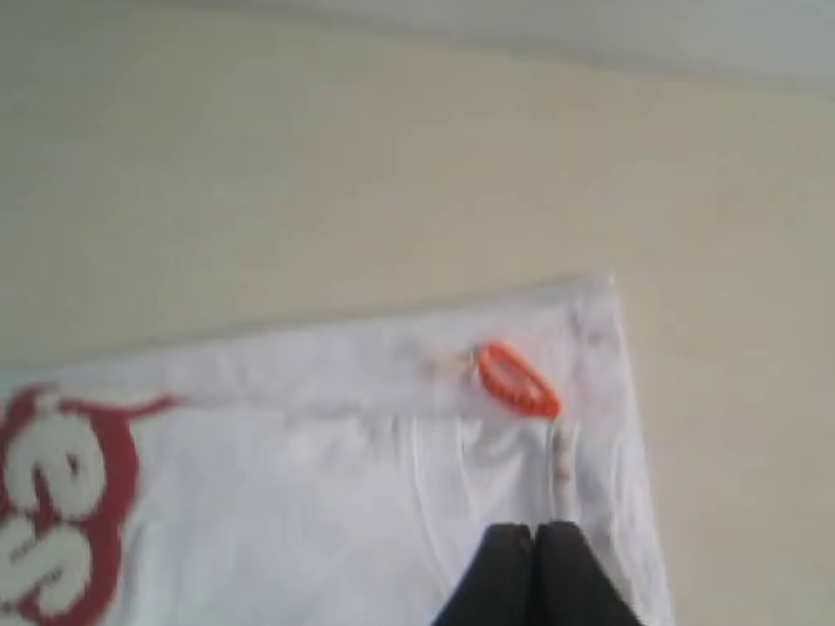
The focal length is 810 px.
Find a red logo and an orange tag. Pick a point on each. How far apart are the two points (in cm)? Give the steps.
Red logo: pixel (68, 451), depth ≈ 38.5 cm
Orange tag: pixel (514, 381), depth ≈ 37.0 cm
Difference across the image ≈ 21.1 cm
Depth difference = 38.5 - 37.0 = 1.5 cm
Total distance = √(difference across the image² + depth difference²) = √(21.1² + 1.5²) = 21.2 cm
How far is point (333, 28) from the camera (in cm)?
50.9
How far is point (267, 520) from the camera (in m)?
0.35
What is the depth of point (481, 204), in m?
0.43
